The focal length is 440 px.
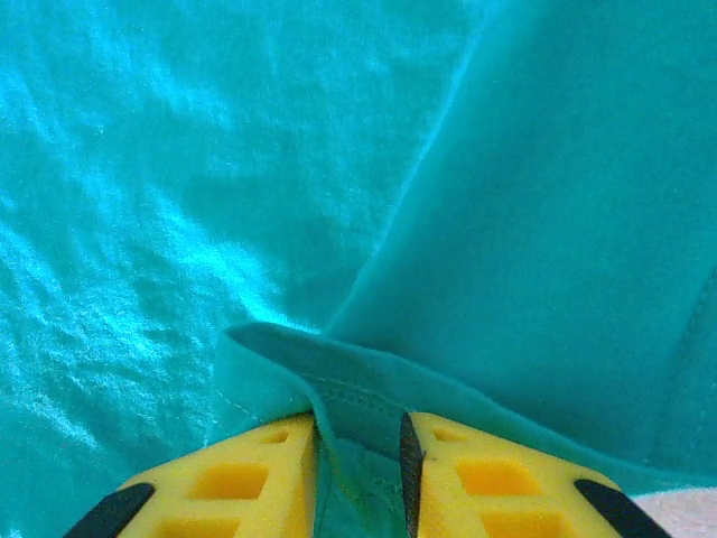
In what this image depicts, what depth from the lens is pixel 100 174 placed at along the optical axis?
0.13 m

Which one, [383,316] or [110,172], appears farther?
[110,172]

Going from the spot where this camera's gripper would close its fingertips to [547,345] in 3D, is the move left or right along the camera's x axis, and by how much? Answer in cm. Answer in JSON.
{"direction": "right", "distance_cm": 3.9}

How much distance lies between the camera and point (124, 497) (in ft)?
0.20

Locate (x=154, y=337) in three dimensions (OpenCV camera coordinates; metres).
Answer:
(-0.063, 0.021, 0.139)

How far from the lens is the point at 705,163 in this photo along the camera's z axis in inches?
3.14

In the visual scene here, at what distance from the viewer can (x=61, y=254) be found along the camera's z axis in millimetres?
146

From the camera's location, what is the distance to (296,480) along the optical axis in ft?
0.22

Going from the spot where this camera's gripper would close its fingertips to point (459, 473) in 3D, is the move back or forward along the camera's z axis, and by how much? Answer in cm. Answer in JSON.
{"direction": "back", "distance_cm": 2.3}

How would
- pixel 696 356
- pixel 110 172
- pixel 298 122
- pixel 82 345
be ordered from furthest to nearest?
1. pixel 82 345
2. pixel 110 172
3. pixel 298 122
4. pixel 696 356

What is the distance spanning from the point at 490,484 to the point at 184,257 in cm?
9.9

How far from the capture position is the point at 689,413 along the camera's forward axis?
0.09 m

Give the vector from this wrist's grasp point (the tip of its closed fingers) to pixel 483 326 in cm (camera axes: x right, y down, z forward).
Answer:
(2.7, -2.3, 0.2)

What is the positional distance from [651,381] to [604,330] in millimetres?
14

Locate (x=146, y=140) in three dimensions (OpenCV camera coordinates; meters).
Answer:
(-0.059, -0.037, 0.125)

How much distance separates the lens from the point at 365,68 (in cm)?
10.0

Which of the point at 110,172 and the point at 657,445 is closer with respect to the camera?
the point at 657,445

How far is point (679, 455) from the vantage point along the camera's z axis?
86 mm

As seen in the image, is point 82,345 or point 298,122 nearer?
point 298,122

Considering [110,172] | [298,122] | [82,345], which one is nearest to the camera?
[298,122]

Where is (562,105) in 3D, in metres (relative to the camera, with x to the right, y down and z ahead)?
(0.042, -0.033, 0.087)

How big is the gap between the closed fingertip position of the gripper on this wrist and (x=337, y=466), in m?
0.008

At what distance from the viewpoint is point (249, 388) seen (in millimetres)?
94

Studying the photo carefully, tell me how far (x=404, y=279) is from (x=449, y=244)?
0.01m

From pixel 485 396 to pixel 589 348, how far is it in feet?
0.08

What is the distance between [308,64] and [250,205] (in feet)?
0.12
